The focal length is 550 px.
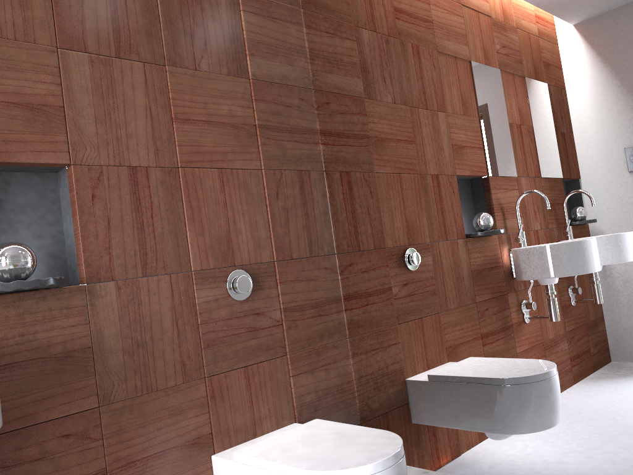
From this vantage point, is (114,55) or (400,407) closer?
(114,55)

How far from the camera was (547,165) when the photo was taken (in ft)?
4.81

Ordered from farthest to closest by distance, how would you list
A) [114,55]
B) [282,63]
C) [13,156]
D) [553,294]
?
1. [282,63]
2. [114,55]
3. [553,294]
4. [13,156]

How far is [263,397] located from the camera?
1755 mm

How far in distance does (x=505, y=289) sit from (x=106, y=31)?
1.36 m

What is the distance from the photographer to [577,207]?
1417mm

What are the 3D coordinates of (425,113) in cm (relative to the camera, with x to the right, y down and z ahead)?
(35, -39, 174)

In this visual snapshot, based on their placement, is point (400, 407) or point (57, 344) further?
point (400, 407)

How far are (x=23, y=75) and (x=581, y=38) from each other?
4.66ft

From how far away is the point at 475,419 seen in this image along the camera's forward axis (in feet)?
5.50

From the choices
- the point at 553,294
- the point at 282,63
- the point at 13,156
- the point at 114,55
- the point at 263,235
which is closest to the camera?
the point at 13,156

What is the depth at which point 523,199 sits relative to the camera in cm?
152

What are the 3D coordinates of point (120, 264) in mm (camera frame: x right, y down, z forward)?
(-536, 74, 1502)

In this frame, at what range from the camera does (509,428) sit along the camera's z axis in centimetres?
159

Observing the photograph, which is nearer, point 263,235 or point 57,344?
point 57,344

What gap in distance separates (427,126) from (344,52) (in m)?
0.46

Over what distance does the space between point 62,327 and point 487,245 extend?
3.87ft

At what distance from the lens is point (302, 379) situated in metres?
1.87

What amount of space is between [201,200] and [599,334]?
46.4 inches

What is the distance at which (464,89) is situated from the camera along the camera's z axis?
5.35ft

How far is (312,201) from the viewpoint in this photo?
79.2 inches

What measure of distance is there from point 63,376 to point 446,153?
1.24 m

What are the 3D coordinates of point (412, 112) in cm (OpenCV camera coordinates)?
(31, -40, 177)
